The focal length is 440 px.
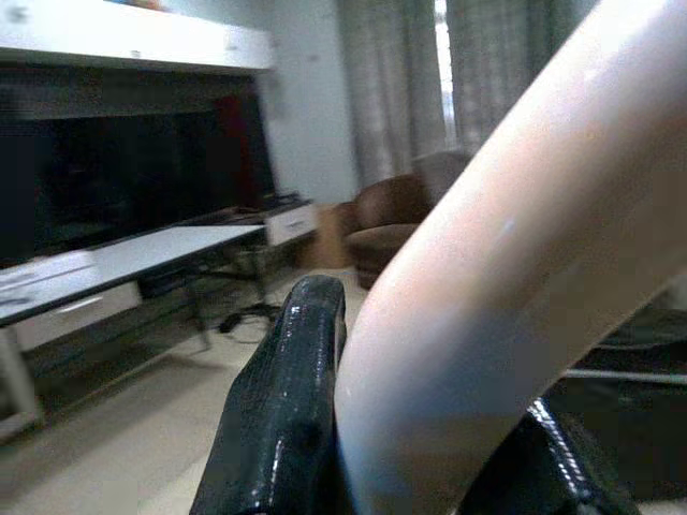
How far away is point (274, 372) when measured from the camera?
0.061 meters

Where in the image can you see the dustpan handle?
(514,246)

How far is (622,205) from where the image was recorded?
5.3cm

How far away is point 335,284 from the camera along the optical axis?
9.5 cm

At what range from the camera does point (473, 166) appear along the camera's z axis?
65 millimetres

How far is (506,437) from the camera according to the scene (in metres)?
0.061

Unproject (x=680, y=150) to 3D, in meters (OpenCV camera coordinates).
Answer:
(0.039, -0.012, 0.050)

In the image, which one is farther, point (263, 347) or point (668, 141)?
point (263, 347)

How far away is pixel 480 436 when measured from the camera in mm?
58

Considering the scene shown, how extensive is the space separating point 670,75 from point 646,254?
22mm

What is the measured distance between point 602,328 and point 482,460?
0.026 metres

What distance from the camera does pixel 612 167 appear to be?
0.172 ft

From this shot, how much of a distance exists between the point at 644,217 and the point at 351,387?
0.044 m

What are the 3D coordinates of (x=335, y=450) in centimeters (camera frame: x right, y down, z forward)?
(-0.1, 2.7, 5.9)

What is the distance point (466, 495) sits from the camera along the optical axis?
6.2cm

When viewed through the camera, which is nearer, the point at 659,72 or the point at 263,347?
the point at 659,72
